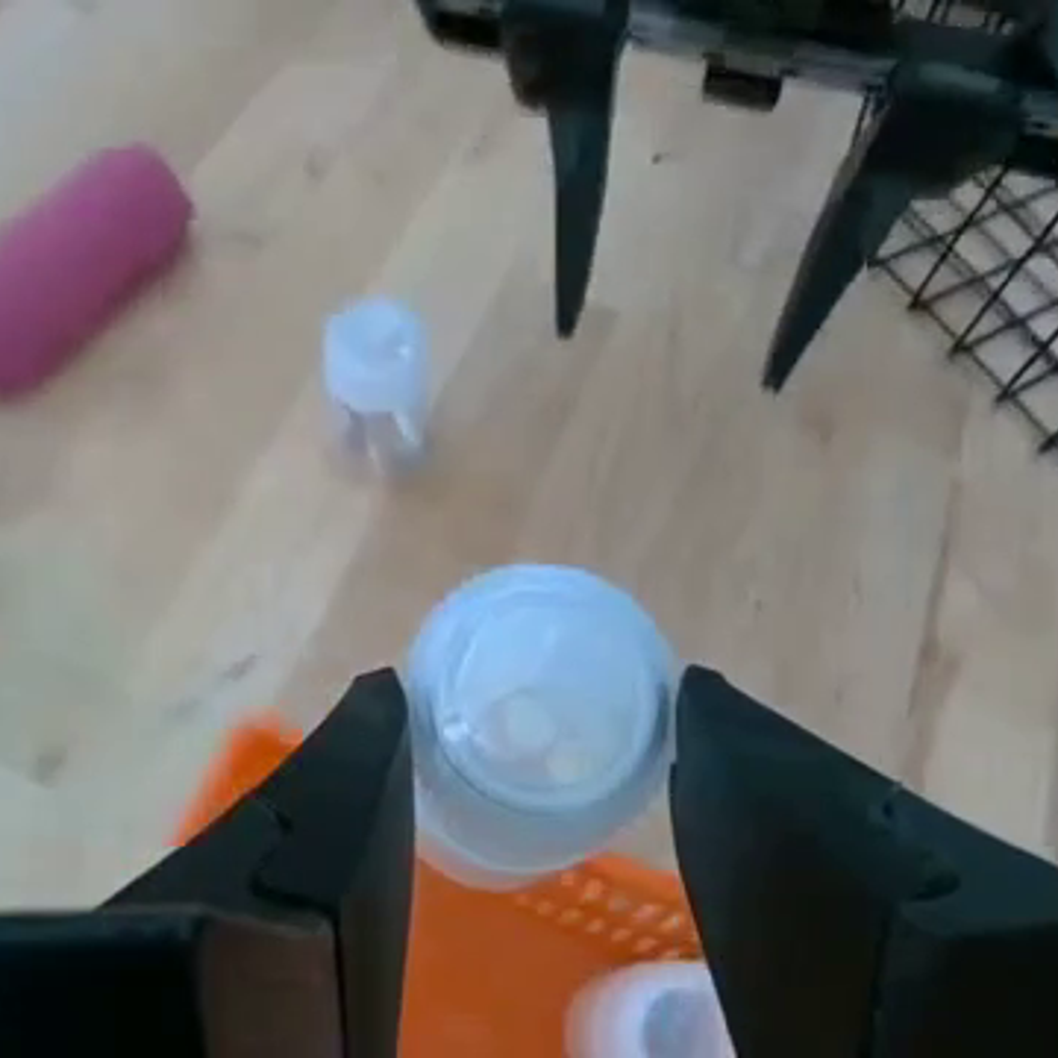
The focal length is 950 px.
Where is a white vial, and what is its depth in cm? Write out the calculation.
Pixel: (374, 342)
Edges: (327, 386), (427, 386)
Span in the image = 427 - 327 = 100 px
Actual span ≈ 3.1 cm
Distance = focal length · actual span / span in the image = 950 · 3.1 / 100 = 29.4 cm
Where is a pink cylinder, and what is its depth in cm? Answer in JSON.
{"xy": [27, 295], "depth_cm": 32.7}
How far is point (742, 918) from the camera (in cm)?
8.2
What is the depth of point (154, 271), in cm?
36.9
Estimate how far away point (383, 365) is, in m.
0.290
